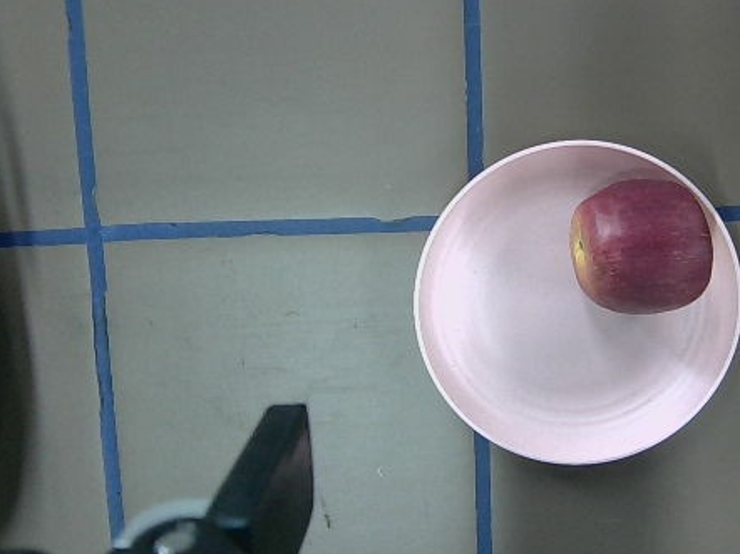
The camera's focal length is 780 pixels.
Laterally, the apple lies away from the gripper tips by 6.4 cm right.
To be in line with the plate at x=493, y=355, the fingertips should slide 1.5 cm left.
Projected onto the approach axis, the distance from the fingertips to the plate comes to 31.9 cm.
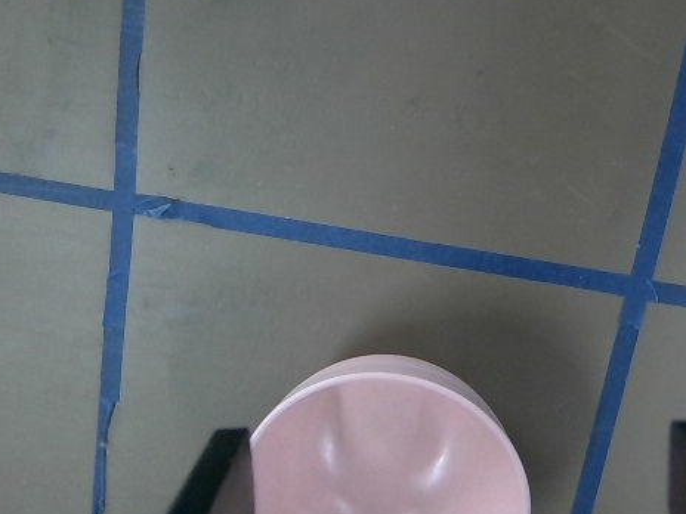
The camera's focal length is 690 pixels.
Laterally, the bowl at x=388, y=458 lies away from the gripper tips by 2.2 cm left.
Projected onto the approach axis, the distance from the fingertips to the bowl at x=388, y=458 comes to 15.9 cm.
